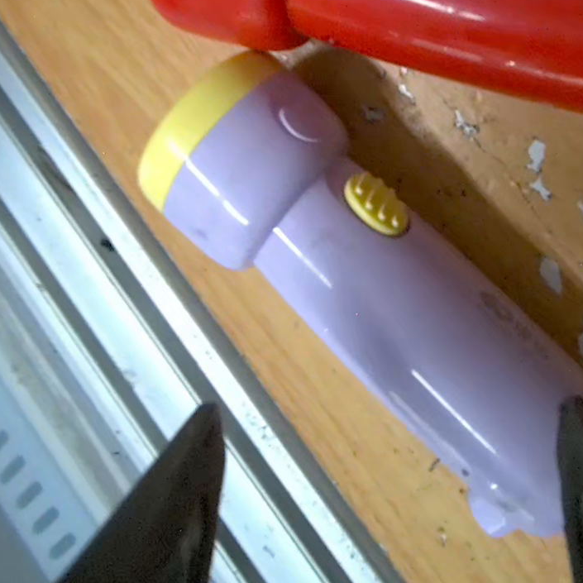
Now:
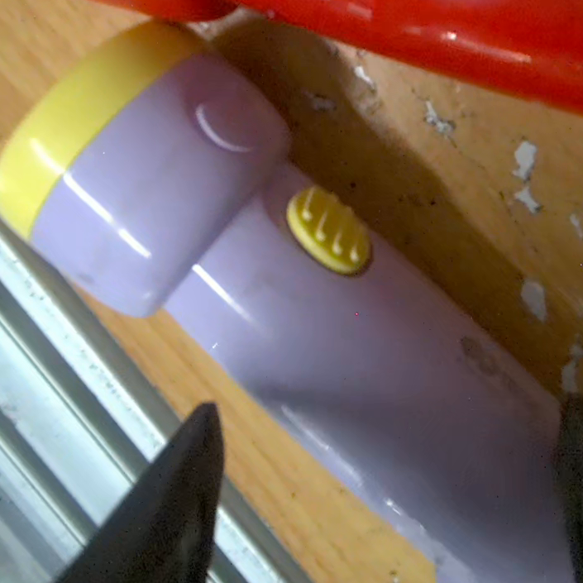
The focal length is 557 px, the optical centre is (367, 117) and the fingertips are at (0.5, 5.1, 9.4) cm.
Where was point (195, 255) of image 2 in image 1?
[276, 219]
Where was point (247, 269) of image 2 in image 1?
[314, 228]
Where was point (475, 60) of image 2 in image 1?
[476, 67]
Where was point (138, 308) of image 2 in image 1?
[236, 262]
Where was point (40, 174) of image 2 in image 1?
[171, 160]
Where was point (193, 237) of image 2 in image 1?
[275, 206]
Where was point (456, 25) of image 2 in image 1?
[459, 41]
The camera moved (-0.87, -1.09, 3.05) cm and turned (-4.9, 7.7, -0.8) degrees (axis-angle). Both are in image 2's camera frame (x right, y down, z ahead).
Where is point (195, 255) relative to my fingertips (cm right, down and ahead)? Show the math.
Same point in image 1: (276, 219)
Lens distortion: small
With the camera's turn undone = (276, 219) rotated by (4.9, -7.7, 0.8) degrees = (197, 171)
Parallax in y = 171 − 255 = -84 px
Pixels from centre = 171 − 117 = 54 px
Depth = (focal length × move down − pixels from centre × move ahead) / parallax = (557 × (-1.09) − 54 × 3.05) / (-84) = (-607.13 − 164.7) / (-84) = -771.83 / (-84) = 9.2 cm
Right of the camera ≈ -2.9 cm
Down from the camera ≈ 2.1 cm
Offset = (right, down, depth) − fingertips = (-2.9, 2.1, 9.2) − (0.5, 5.1, 9.4) = (-3.4, -3.0, -0.2) cm
Is that point where the fingertips would close? no
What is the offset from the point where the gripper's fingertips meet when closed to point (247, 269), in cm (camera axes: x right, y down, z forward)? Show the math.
Same point in image 1: (314, 228)
Lens distortion: small
With the camera's turn undone = (314, 228) rotated by (4.9, -7.7, 0.8) degrees = (237, 180)
Parallax in y = 180 − 269 = -89 px
Pixels from centre = 180 − 117 = 63 px
Depth = (focal length × move down − pixels from centre × move ahead) / parallax = (557 × (-1.09) − 63 × 3.05) / (-89) = (-607.13 − 192.15) / (-89) = -799.28 / (-89) = 9.0 cm
Right of the camera ≈ -1.9 cm
Down from the camera ≈ 2.3 cm
Offset = (right, down, depth) − fingertips = (-1.9, 2.3, 9.0) − (0.5, 5.1, 9.4) = (-2.4, -2.8, -0.4) cm
Is that point where the fingertips would close? no
